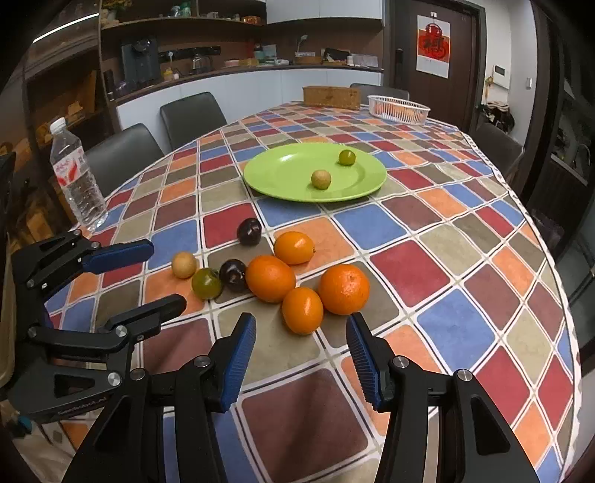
To put the tan round fruit near (x=182, y=262) at the image centre by turning the camera, should the camera turn left or right?
Left
If the tan round fruit near (x=182, y=262) gets towed away from the middle of the image, which side goes last, left or right?
Right
